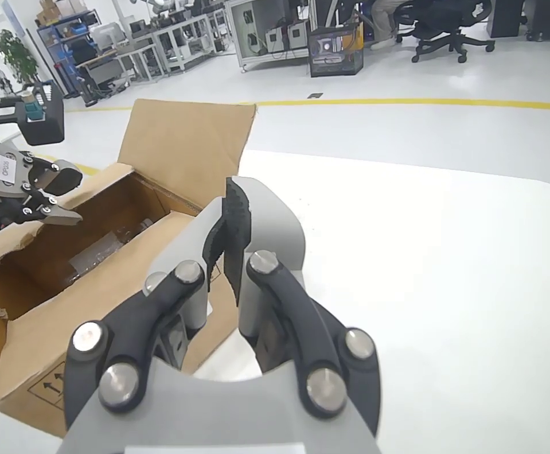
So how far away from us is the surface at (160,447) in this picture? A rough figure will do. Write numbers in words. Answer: Five centimetres.
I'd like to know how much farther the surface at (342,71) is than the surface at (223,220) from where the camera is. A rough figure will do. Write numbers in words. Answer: Two hundred sixty-one centimetres.
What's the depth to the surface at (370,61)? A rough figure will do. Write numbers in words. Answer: Two hundred eighty-seven centimetres.
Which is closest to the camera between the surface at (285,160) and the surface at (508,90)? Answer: The surface at (285,160).
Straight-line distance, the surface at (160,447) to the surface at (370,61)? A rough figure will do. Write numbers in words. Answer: Three hundred forty-eight centimetres.
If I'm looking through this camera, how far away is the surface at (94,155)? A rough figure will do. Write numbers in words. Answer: Two hundred forty-eight centimetres.
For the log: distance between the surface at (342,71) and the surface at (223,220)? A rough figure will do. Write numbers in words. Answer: Three hundred ten centimetres.
